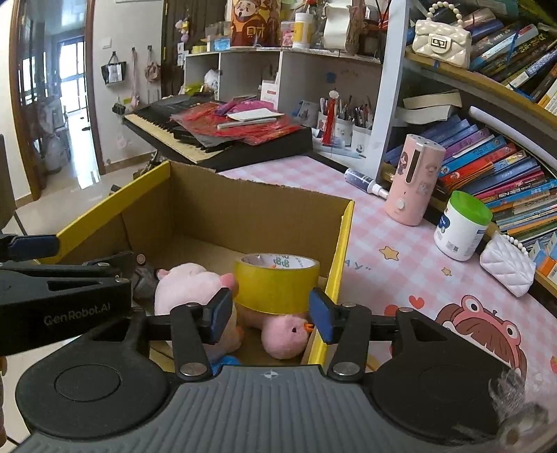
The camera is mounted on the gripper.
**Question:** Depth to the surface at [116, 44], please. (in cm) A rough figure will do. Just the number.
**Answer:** 158

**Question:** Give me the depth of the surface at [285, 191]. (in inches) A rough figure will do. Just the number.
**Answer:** 11

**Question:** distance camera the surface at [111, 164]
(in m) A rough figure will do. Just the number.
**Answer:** 2.19

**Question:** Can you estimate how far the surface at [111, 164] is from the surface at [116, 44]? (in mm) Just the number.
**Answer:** 1210

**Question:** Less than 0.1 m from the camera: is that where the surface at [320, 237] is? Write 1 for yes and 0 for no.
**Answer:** 0

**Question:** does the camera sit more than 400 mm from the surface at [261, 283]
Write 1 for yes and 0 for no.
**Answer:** 0

